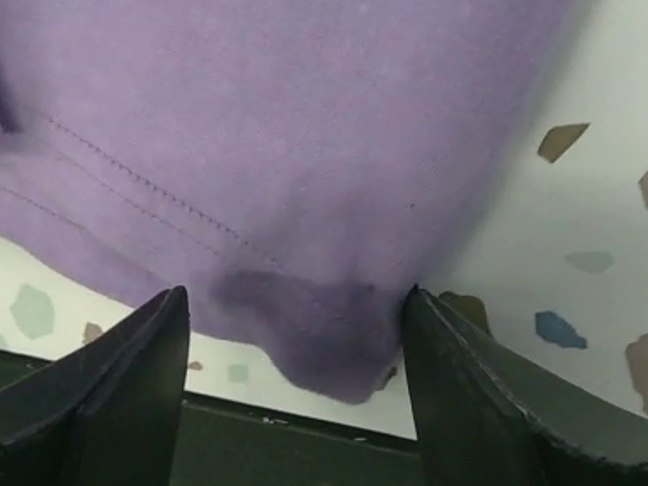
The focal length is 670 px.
Length of the straight line joining point column 279, row 449 and point column 540, row 296? Give it in cm. Answer: ~8.5 cm
Length of the straight line joining point column 215, row 221 and point column 4, row 85? Give it in cm. Answer: ~5.9 cm
Length of the straight line joining point column 201, row 478 and point column 570, row 56? Give it in cm. Answer: ~15.4 cm
Find the depth of point column 201, row 478. Give it in cm. Answer: ~20.0 cm
Would you say point column 215, row 221 sits under 30 cm away from the camera? Answer yes or no. Answer: Yes
Out of point column 97, row 22 and point column 279, row 449, which is closer in? Answer: Point column 97, row 22
Who is nearer to the camera, point column 540, row 296 or point column 570, row 56? Answer: Point column 570, row 56
